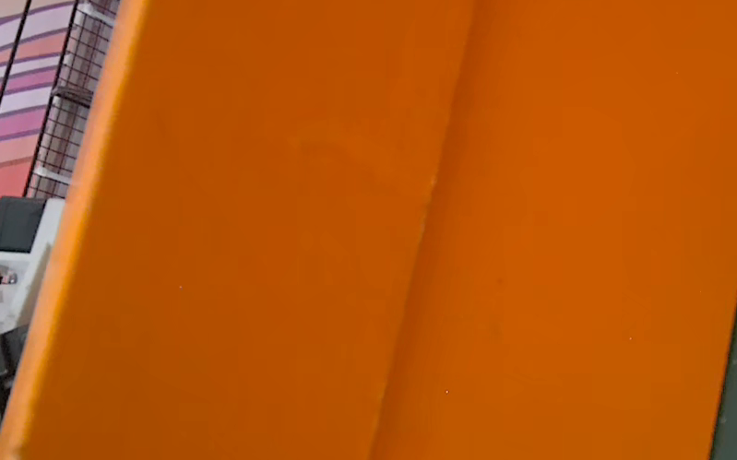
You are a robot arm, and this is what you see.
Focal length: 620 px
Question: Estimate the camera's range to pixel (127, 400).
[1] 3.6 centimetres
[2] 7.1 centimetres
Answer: 2

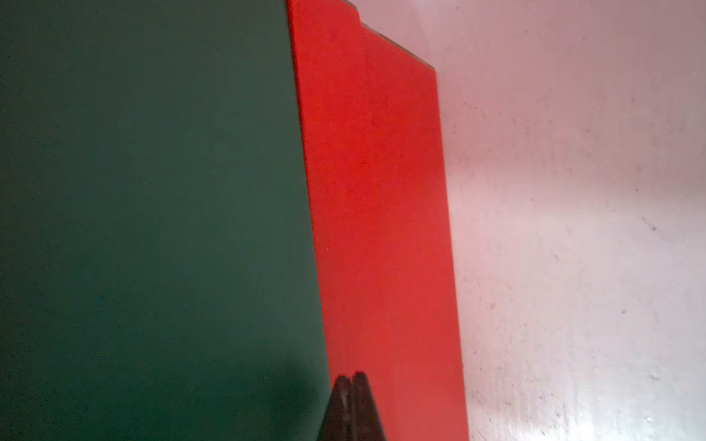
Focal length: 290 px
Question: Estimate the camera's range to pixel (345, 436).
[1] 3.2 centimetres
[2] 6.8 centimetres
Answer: 2

